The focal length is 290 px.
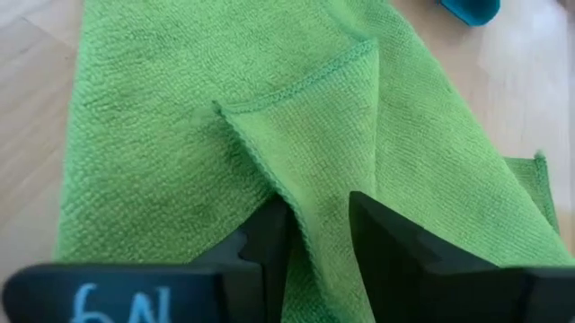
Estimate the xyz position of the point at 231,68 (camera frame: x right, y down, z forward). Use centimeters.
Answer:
(-2.4, -3.8, 11.9)

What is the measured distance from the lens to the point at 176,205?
94 mm

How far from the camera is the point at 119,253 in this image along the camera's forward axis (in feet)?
0.278

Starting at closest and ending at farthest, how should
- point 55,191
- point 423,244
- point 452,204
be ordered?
1. point 423,244
2. point 55,191
3. point 452,204

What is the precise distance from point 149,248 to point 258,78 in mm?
76

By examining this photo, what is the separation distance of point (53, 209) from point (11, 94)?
0.041m

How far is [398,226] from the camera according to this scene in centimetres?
7.8

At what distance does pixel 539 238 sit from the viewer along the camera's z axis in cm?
14.5

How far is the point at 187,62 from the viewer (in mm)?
113

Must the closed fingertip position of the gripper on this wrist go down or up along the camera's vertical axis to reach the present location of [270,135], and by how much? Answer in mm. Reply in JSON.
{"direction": "up", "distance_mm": 28}

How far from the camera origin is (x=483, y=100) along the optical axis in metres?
0.193

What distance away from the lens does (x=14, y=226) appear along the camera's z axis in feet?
0.268

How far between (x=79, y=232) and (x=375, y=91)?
122mm

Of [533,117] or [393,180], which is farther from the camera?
[533,117]

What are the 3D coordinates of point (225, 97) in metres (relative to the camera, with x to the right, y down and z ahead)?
(-0.025, -0.025, 0.113)

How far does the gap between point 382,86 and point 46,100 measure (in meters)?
0.138

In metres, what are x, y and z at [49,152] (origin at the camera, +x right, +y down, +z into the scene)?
(-0.076, -0.003, 0.091)

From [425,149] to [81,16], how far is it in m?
0.156

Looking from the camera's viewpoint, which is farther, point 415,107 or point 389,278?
point 415,107

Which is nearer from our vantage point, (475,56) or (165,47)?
(165,47)

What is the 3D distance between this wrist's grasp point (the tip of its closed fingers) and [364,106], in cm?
5.1

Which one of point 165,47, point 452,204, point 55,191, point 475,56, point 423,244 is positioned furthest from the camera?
point 475,56

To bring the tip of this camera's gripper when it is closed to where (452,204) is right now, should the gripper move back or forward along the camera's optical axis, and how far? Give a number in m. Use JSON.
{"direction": "forward", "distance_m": 0.026}

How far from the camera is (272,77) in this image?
0.408ft

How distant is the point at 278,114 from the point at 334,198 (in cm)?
4.0

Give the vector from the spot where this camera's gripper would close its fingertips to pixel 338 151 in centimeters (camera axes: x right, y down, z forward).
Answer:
(0.9, -2.3, 0.8)

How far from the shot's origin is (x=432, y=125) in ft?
0.479
